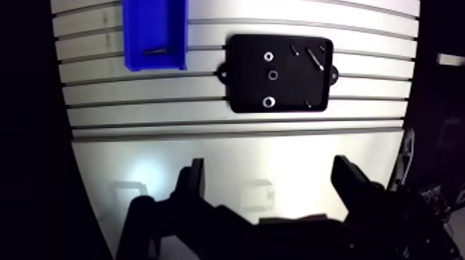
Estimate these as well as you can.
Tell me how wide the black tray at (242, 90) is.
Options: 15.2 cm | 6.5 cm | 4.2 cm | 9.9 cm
15.2 cm
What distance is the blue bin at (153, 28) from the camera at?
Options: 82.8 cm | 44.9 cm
44.9 cm
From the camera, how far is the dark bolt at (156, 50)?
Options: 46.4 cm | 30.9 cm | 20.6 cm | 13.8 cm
46.4 cm
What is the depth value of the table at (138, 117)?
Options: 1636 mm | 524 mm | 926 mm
524 mm
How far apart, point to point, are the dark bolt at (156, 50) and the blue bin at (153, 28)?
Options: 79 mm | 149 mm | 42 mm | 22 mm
42 mm
